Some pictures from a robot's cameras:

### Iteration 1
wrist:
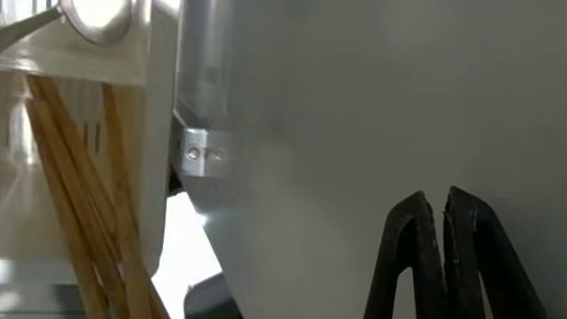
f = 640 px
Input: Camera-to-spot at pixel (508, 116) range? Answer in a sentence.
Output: Relative to the camera, the spot at pixel (508, 116) sits at a depth of 122 millimeters.
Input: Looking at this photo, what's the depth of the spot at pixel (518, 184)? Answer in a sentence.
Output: The photo places the spot at pixel (518, 184) at a depth of 114 millimeters.
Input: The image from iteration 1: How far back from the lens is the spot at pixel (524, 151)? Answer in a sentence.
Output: The spot at pixel (524, 151) has a depth from the camera of 114 millimeters.
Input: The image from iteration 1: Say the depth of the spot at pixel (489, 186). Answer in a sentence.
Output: From where the picture was taken, the spot at pixel (489, 186) is about 122 millimeters away.

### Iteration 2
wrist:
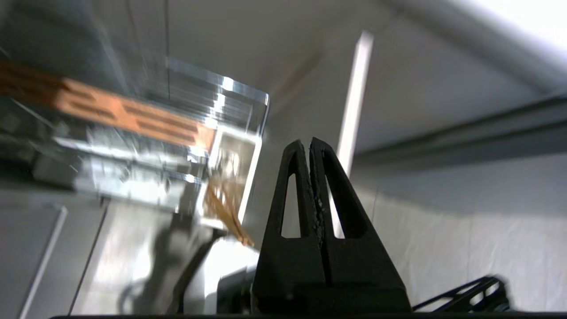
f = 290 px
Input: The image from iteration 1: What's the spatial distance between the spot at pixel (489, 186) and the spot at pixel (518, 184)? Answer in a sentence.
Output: Measured in 3D, the distance from the spot at pixel (489, 186) to the spot at pixel (518, 184) is 8 millimeters.

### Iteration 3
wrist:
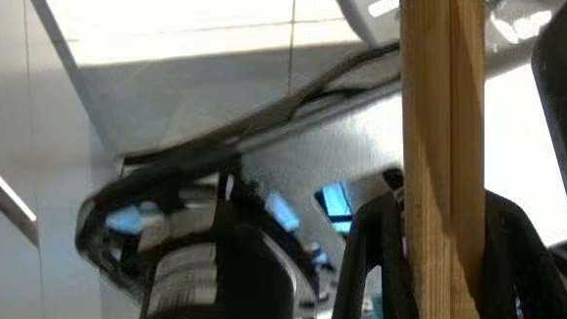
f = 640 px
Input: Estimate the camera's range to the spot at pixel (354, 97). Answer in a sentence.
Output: The scene depth at the spot at pixel (354, 97) is 311 millimeters.
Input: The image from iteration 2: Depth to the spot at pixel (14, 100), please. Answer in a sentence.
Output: The scene depth at the spot at pixel (14, 100) is 426 millimeters.
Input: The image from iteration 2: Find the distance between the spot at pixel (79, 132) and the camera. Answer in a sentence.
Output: Along the camera's viewing axis, the spot at pixel (79, 132) is 471 millimeters out.
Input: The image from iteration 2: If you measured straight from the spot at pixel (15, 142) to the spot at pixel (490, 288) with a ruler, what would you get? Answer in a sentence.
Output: Going straight from the spot at pixel (15, 142) to the spot at pixel (490, 288) covers 835 millimeters.
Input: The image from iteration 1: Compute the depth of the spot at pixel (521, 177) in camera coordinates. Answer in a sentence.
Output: The photo places the spot at pixel (521, 177) at a depth of 114 millimeters.
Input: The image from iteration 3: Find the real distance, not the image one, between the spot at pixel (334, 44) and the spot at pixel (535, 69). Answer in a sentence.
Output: The segment joining the spot at pixel (334, 44) and the spot at pixel (535, 69) has a length of 846 millimeters.
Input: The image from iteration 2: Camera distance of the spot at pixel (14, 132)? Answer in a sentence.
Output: The spot at pixel (14, 132) is at a depth of 451 millimeters.
